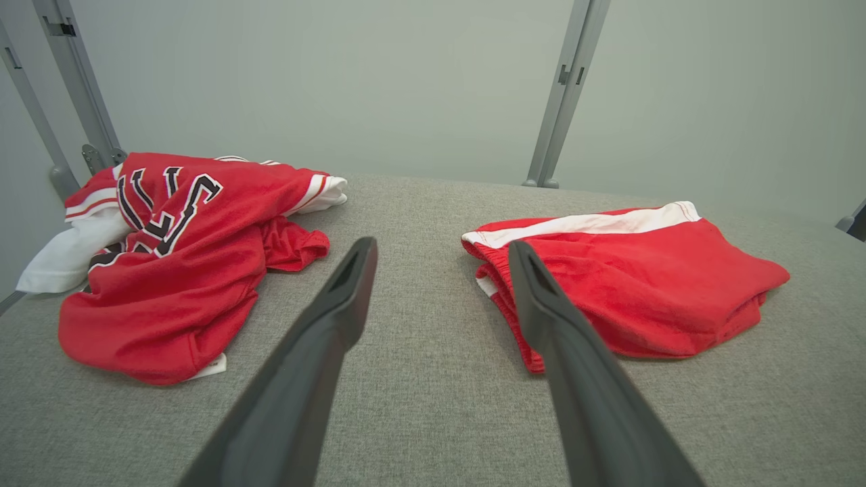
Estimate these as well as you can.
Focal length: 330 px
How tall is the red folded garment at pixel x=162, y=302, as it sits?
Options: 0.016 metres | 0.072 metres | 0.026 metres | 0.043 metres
0.072 metres
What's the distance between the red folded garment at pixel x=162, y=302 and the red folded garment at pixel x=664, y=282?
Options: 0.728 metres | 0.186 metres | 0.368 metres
0.368 metres
